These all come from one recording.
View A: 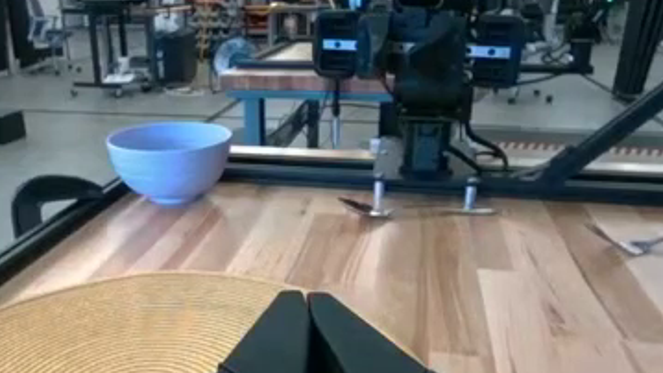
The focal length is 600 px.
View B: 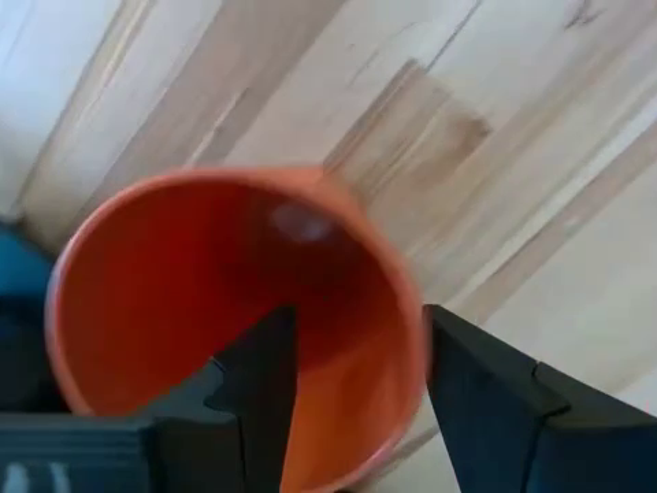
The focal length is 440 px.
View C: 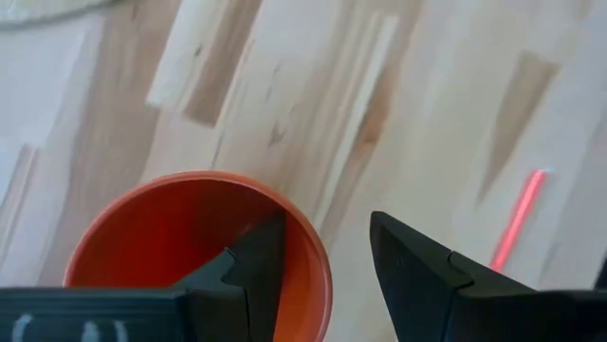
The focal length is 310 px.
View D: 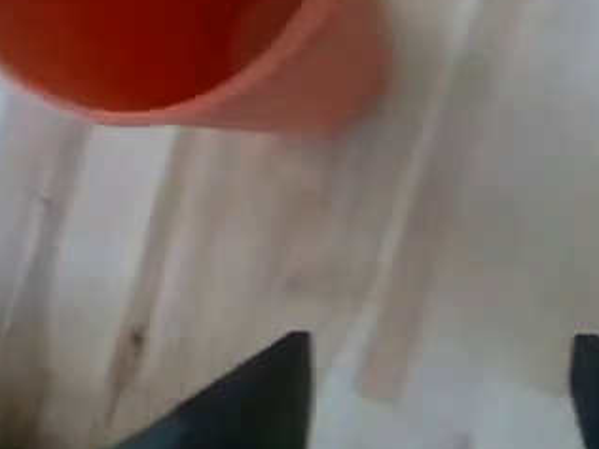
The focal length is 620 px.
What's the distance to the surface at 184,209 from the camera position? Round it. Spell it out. Twenty-three centimetres.
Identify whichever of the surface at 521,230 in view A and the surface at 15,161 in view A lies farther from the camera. The surface at 15,161 in view A.
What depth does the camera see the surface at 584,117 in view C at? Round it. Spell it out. Twenty-five centimetres.
